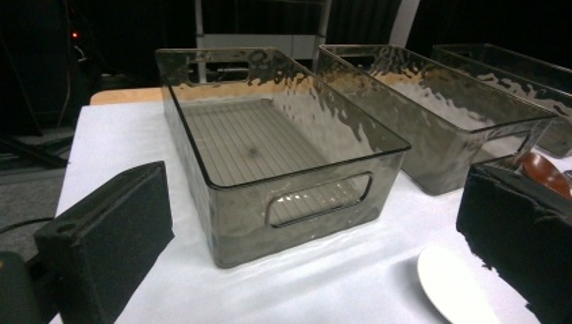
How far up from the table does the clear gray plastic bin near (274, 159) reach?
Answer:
7.7 cm.
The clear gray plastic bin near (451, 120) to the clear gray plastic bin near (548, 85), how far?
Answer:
23.5 cm.
